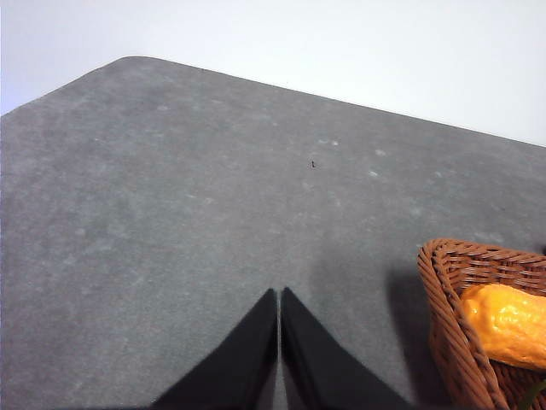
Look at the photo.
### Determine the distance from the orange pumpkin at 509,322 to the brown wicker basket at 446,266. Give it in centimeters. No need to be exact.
approx. 5 cm

